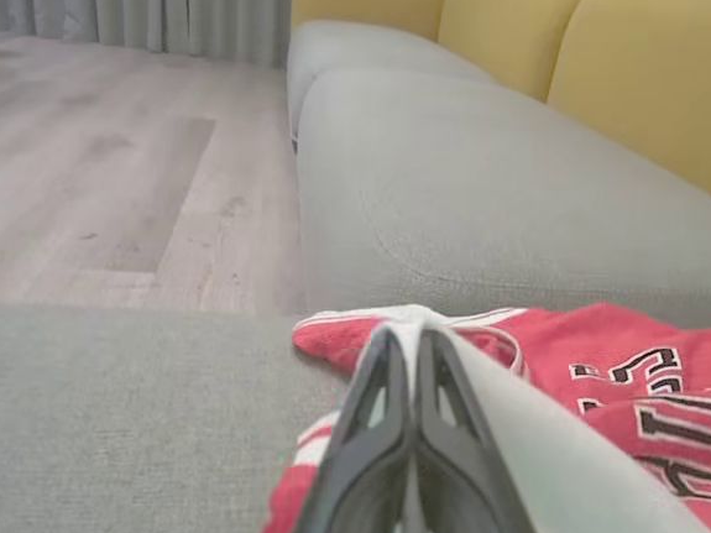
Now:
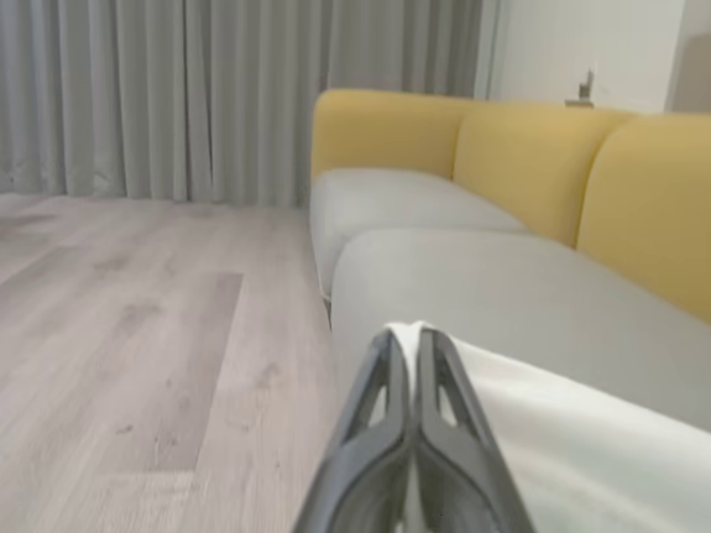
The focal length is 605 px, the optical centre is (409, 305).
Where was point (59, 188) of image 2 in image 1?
[28, 27]
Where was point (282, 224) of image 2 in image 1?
[260, 81]
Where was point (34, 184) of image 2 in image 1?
[1, 22]
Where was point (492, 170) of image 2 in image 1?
[475, 30]
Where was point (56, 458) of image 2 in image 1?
[21, 252]
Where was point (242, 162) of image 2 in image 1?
[222, 14]
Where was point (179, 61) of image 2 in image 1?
out of view
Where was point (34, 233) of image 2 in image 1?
[1, 67]
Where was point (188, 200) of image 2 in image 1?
[163, 51]
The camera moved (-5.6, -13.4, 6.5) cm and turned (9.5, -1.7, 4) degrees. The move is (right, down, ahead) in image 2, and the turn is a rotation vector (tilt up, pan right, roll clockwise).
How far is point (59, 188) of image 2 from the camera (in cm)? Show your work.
Same point in image 1: (28, 27)
Lens distortion: too large to triangulate
Estimated depth ≈ 319.0 cm
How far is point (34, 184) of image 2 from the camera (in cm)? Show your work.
Same point in image 1: (1, 22)
Lens distortion: too large to triangulate
Estimated depth ≈ 316.0 cm
